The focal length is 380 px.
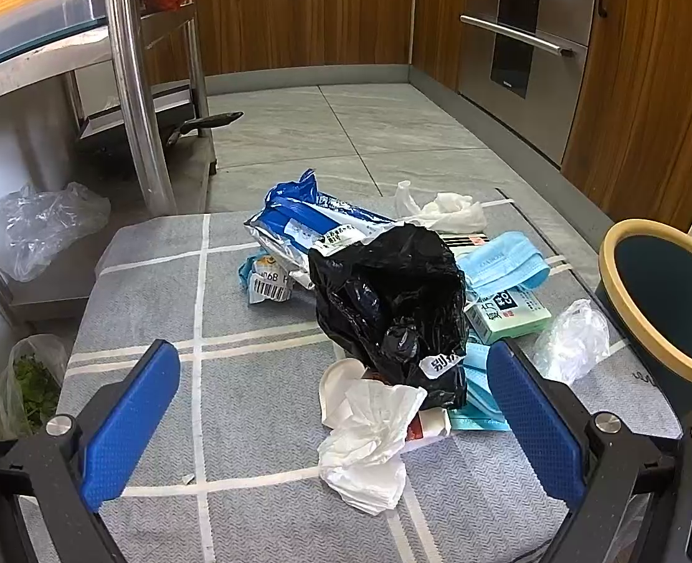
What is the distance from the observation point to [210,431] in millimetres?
242

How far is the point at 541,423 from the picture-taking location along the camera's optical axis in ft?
0.257

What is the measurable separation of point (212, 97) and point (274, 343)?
1503 mm

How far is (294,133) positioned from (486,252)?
988mm

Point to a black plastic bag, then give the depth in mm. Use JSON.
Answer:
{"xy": [392, 306], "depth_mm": 229}

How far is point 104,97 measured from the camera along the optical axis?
0.796 metres

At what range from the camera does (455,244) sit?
1.175 ft

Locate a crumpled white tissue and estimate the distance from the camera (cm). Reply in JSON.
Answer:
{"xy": [370, 446], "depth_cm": 20.9}

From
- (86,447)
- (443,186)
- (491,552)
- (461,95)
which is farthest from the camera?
(461,95)

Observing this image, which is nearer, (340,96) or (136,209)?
(136,209)

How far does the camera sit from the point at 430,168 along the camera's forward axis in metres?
1.002

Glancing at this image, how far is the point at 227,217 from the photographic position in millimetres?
420

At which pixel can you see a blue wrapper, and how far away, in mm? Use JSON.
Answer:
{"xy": [304, 222], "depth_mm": 324}

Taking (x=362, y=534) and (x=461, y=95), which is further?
(x=461, y=95)

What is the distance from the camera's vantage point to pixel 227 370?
0.924 feet

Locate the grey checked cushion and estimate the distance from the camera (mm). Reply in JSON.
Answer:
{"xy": [152, 306], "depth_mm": 321}

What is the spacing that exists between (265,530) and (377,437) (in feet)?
0.299

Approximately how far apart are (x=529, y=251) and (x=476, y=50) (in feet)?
3.461

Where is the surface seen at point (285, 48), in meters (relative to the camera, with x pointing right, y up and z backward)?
(-0.253, 0.977, -1.392)

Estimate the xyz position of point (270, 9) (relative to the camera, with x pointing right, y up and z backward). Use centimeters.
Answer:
(-30.4, 110.3, -125.4)

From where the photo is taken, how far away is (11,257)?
0.448 meters
